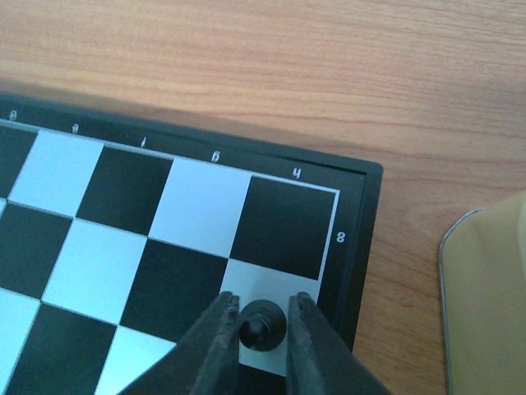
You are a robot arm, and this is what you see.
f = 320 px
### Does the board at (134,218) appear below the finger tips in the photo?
no

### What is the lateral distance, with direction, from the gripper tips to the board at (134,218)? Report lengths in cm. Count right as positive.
-5.0

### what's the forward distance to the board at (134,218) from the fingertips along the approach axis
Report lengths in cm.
3.3

